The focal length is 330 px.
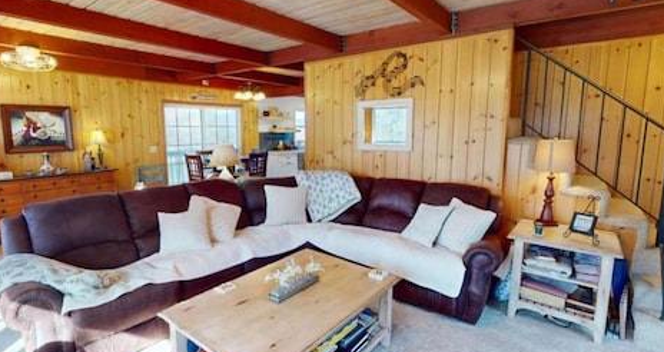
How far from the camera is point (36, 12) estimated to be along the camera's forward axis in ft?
7.74

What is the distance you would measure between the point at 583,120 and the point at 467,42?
1507mm

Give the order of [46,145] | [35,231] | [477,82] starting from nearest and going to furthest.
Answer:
1. [35,231]
2. [477,82]
3. [46,145]

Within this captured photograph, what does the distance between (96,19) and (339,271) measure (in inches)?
113

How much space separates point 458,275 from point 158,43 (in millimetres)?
3400

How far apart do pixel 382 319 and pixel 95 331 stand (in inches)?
67.3

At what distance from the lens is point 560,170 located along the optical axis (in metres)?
2.51

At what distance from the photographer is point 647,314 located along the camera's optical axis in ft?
7.41

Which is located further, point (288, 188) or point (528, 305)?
point (288, 188)

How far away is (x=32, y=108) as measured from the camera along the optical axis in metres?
4.36

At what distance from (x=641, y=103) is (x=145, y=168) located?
664 cm

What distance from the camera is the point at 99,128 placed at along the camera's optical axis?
16.6 ft

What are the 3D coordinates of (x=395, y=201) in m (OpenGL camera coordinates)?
(0.64, -0.24, -3.35)

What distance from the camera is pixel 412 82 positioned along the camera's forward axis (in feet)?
11.2

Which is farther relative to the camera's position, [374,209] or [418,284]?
[374,209]

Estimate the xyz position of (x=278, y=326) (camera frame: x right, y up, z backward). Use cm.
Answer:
(-26, -73, -164)

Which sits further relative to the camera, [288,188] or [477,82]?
[288,188]

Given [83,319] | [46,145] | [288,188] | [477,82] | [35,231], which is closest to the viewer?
[83,319]

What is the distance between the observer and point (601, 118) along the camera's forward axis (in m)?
3.31

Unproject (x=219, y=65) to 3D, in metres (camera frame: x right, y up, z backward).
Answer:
(-1.69, 1.68, -4.85)

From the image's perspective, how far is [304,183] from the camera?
3697 mm

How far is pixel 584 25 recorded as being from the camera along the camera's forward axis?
10.6 feet

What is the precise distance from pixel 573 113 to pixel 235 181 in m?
3.58
